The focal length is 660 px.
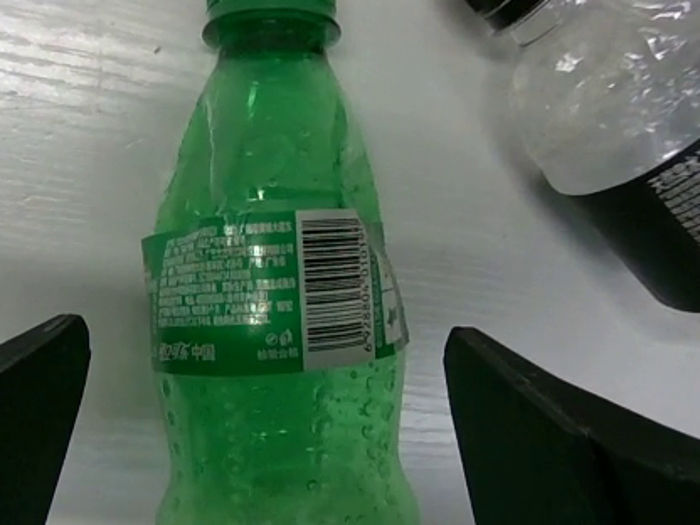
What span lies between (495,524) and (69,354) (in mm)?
90

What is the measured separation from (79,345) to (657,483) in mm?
117

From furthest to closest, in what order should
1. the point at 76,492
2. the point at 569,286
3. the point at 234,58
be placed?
the point at 569,286 > the point at 76,492 > the point at 234,58

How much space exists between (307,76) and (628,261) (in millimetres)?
97

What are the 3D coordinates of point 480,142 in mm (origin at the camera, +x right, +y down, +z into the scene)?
(37, -34, 193)

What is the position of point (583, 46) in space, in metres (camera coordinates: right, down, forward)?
(0.052, -0.048, 0.153)

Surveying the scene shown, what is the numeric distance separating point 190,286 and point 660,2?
0.12 metres

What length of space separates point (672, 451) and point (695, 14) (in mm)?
106

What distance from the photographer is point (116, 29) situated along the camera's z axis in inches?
6.28

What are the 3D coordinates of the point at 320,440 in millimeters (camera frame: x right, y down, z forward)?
(-6, 35, 130)

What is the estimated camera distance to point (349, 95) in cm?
18.0

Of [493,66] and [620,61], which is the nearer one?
[620,61]

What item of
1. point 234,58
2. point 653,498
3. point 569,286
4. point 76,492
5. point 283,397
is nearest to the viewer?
point 653,498

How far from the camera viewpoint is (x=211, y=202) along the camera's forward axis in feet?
0.42

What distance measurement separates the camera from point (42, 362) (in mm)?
120

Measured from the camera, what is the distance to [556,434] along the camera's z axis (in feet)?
0.30

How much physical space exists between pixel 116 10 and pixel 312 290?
91mm

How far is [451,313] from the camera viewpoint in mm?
200

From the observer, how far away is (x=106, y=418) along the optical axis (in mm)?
177

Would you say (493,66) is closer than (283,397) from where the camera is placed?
No

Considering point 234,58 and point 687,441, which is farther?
point 234,58

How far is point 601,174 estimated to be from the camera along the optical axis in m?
0.16

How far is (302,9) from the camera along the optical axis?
0.14 metres
